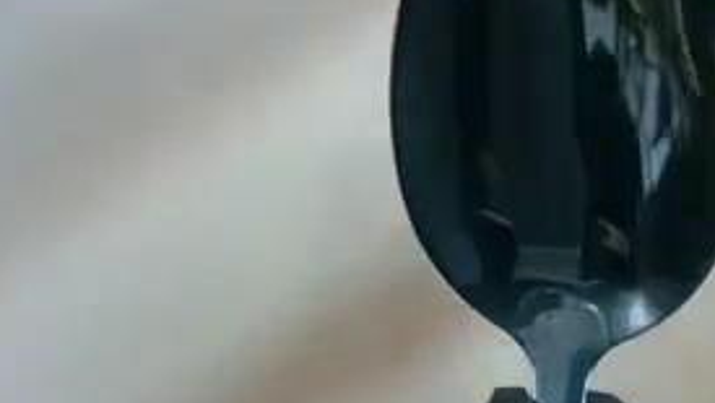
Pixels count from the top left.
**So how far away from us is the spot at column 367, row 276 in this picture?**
About 18 cm from the camera.

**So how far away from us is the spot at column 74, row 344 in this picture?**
About 18 cm from the camera.

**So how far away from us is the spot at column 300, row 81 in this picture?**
About 20 cm from the camera.

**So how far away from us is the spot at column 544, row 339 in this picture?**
About 10 cm from the camera.

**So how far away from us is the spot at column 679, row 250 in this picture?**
About 9 cm from the camera.

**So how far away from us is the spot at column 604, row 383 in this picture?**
About 17 cm from the camera.

